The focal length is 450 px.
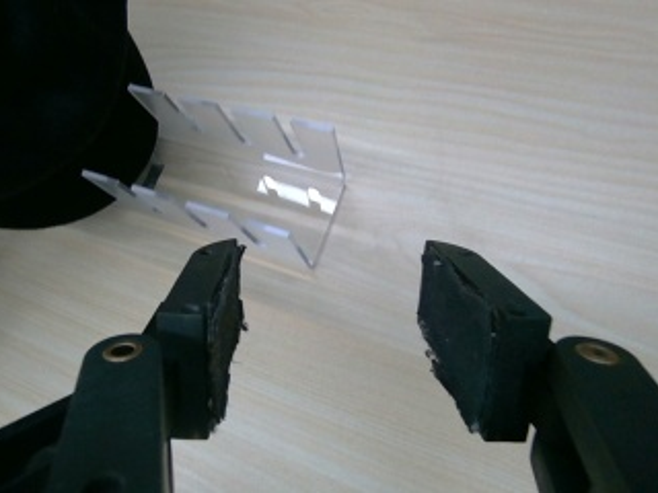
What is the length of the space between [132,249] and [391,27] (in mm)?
251

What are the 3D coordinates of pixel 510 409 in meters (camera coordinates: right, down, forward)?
(0.030, 0.027, 0.077)

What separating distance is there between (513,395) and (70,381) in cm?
30.2

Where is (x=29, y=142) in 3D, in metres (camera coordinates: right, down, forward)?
(-0.151, -0.053, 0.211)

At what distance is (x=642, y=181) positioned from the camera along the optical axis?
278 mm

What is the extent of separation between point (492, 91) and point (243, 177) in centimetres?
17.8

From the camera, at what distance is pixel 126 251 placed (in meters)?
0.310

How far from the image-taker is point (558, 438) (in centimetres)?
7.0

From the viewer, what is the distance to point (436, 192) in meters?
0.292

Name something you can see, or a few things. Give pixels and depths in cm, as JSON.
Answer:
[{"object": "rack", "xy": [241, 175], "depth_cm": 31.2}]

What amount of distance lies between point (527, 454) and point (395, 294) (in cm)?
10.8

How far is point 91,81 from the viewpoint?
0.740ft

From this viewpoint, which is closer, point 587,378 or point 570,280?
point 587,378

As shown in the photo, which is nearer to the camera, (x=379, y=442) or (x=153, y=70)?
(x=379, y=442)

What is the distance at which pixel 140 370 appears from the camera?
0.208ft

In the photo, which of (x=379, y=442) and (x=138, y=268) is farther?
(x=138, y=268)

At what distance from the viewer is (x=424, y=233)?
0.285 m

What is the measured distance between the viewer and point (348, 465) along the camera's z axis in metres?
0.252
